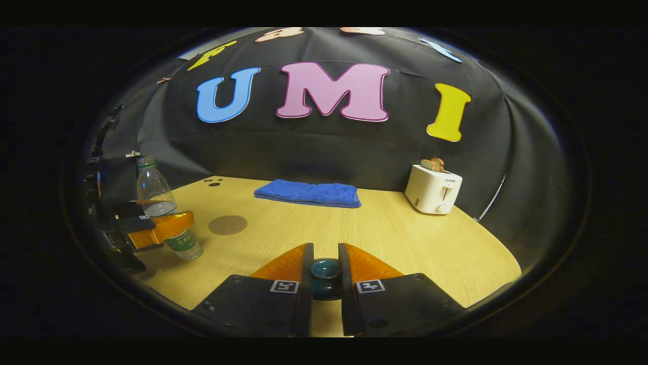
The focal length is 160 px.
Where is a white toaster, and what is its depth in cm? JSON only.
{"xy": [433, 190], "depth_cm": 41.5}
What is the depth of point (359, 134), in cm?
54.4
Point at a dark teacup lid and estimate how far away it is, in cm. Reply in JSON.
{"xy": [325, 284], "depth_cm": 9.1}
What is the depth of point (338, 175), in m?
0.638
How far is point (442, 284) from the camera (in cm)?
17.3
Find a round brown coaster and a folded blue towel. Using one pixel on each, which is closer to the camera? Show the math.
Round brown coaster: pixel (228, 224), depth: about 34.8 cm
Folded blue towel: pixel (307, 193), depth: about 55.4 cm
Compare the depths: 34.8 < 55.4
Answer: round brown coaster
